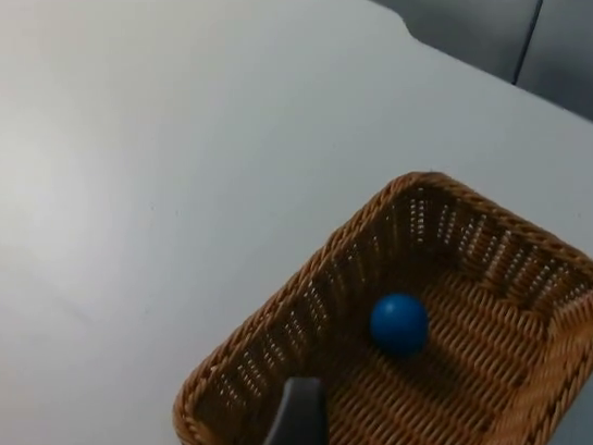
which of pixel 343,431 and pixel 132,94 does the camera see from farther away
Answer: Pixel 132,94 is the farther one.
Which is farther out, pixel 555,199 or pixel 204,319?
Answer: Looks like pixel 555,199.
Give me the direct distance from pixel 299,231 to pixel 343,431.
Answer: Approximately 7.6 in.
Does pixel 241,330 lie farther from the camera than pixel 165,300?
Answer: no
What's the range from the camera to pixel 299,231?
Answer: Maybe 23.5 in.
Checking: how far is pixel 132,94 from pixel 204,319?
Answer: About 11.8 in apart.
